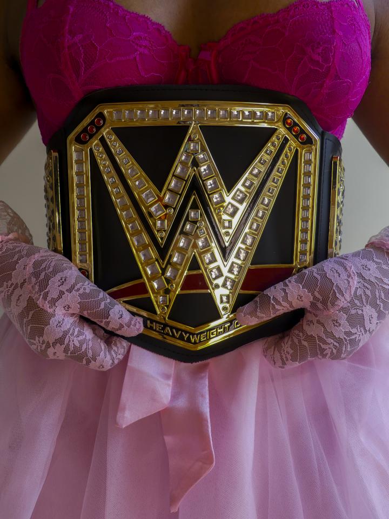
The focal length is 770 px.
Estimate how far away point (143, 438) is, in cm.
77.4
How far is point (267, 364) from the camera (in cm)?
81.0
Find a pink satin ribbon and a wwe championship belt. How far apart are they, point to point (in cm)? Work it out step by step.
Pink satin ribbon: at (175, 411), depth ≈ 77.1 cm
Wwe championship belt: at (194, 206), depth ≈ 77.4 cm
Gap in the image plane ≈ 20.6 cm
Depth gap = 77.4 - 77.1 = 0.3 cm
Straight-line distance = √(gap in the image plane² + depth gap²) = √(20.6² + 0.3²) = 20.6 cm
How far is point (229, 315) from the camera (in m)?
0.79
